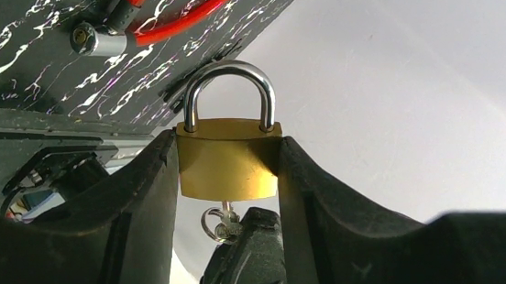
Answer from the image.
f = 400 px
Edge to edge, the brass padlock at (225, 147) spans four centimetres.
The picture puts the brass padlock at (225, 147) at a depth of fourteen centimetres.
